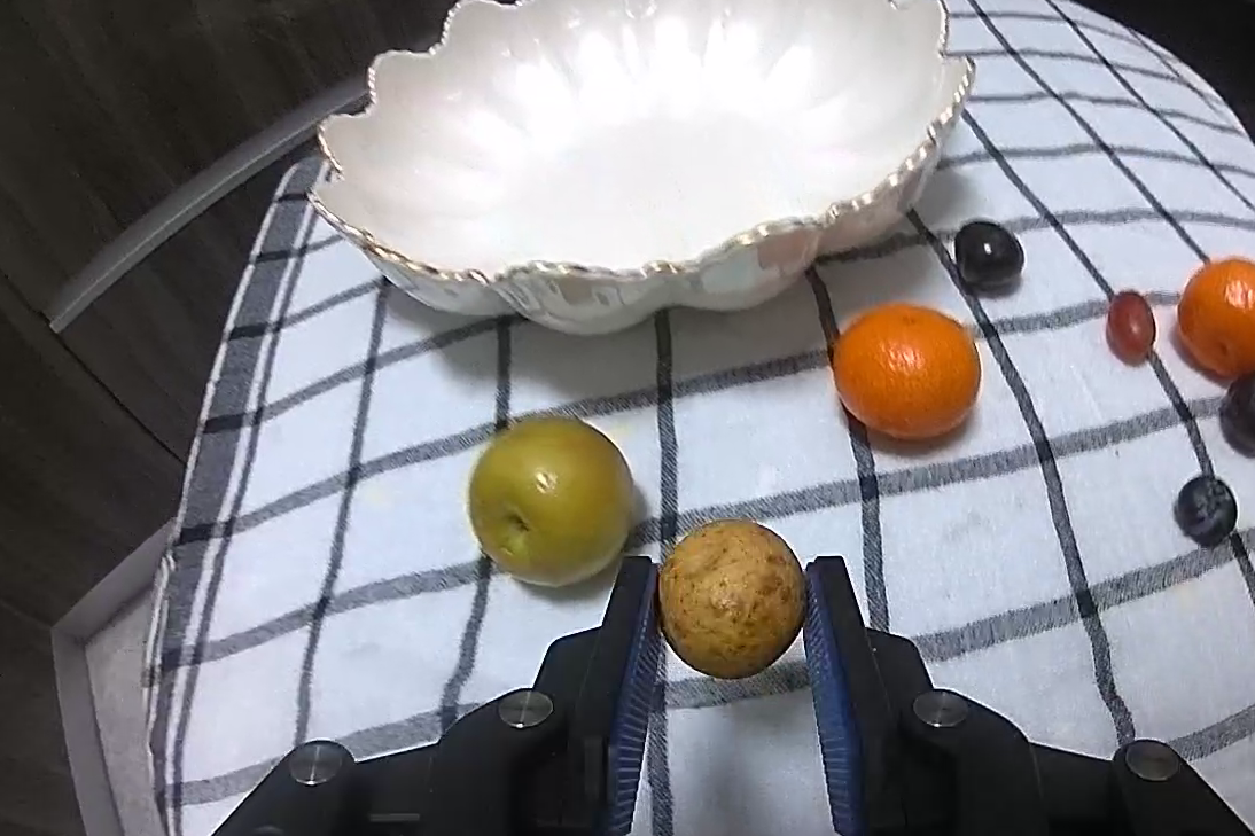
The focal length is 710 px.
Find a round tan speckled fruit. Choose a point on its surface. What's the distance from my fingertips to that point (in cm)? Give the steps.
Where the fingertips would meet: pixel (727, 583), depth ≈ 13.1 cm
Round tan speckled fruit: pixel (729, 593), depth ≈ 10.6 cm
Ahead = object depth − fingertip depth = 10.6 − 13.1 = -2.5 cm
Right of the fingertips ≈ 0.0 cm
Down from the fingertips ≈ -0.5 cm
Distance = √(ahead² + right² + down²) = √((-2.5)² + 0.0² + (-0.5)²) = 2.5 cm
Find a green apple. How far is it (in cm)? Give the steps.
Location: (551, 495)
Edge pixels: (551, 418), (551, 585)
Size in the image = 585 − 418 = 167 px
Physical size ≈ 4.6 cm
Distance from the camera = focal length × physical size ÷ size in the image = 710 × 4.6 ÷ 167 = 19.6 cm
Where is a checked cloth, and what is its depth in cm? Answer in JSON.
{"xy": [327, 593], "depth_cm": 20.7}
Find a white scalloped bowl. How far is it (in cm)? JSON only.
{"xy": [678, 127], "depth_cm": 34.0}
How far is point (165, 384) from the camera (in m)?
0.612
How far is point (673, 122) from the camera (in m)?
0.343
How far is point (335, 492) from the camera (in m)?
0.232
